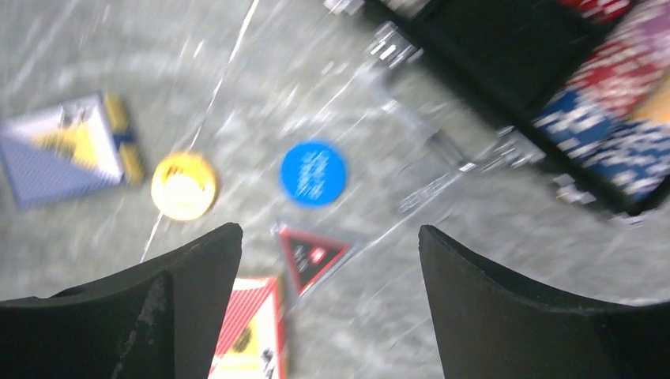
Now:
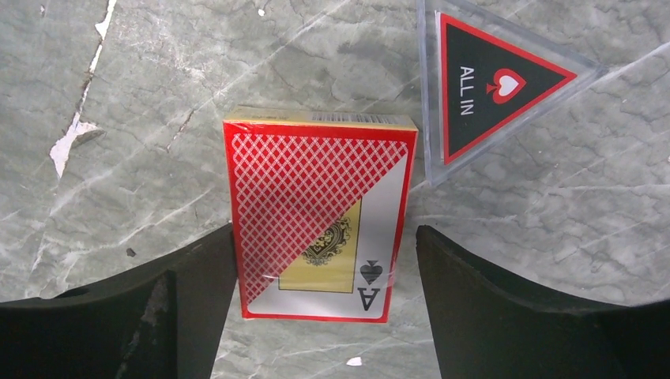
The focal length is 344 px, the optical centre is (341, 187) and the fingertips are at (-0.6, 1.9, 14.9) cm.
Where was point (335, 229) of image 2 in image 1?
[243, 334]
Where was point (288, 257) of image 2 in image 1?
[224, 349]
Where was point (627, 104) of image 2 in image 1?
[387, 255]
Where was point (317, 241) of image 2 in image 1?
[236, 340]
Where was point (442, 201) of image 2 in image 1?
[309, 315]
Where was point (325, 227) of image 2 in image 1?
[239, 333]
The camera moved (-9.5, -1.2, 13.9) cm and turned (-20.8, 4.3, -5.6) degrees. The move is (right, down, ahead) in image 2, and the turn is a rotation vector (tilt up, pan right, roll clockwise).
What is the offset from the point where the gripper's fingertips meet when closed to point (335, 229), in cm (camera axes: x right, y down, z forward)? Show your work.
Match in image 1: (243, 334)
Lens distortion: small
Without the rotation = (243, 334) rotated by (20.8, -4.3, 5.6) degrees = (216, 192)
Disparity in x = 216 - 335 = -119 px
Pixels from centre = 216 - 341 = -125 px
Depth = (focal length · move right - pixels from centre · move ahead) / disparity = (344 · (-9.5) - (-125) · 13.9) / (-119) = (-3268 - (-1737.5)) / (-119) = -1530.5 / (-119) = 12.9 cm
Right of the camera = (x - centre x) · depth / focal length = (335 - 341) · 12.9 / 344 = -0.2 cm
Down from the camera = (y - centre y) · depth / focal length = (229 - 187) · 12.9 / 344 = 1.6 cm
Offset = (right, down, depth) - fingertips = (-0.2, 1.6, 12.9) - (-0.6, 1.9, 14.9) = (0.4, -0.3, -2.0) cm
Would closing now pinch that exact spot? maybe
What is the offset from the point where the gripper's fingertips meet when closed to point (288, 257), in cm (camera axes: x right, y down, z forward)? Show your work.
Match in image 1: (224, 349)
Lens distortion: small
Without the rotation = (224, 349) rotated by (20.8, -4.3, 5.6) degrees = (198, 204)
Disparity in x = 198 - 288 = -90 px
Pixels from centre = 198 - 341 = -143 px
Depth = (focal length · move right - pixels from centre · move ahead) / disparity = (344 · (-9.5) - (-143) · 13.9) / (-90) = (-3268 - (-1987.7)) / (-90) = -1280.3 / (-90) = 14.2 cm
Right of the camera = (x - centre x) · depth / focal length = (288 - 341) · 14.2 / 344 = -2.2 cm
Down from the camera = (y - centre y) · depth / focal length = (257 - 187) · 14.2 / 344 = 2.9 cm
Offset = (right, down, depth) - fingertips = (-2.2, 2.9, 14.2) - (-0.6, 1.9, 14.9) = (-1.6, 1.0, -0.7) cm
Would closing now pinch that exact spot? yes
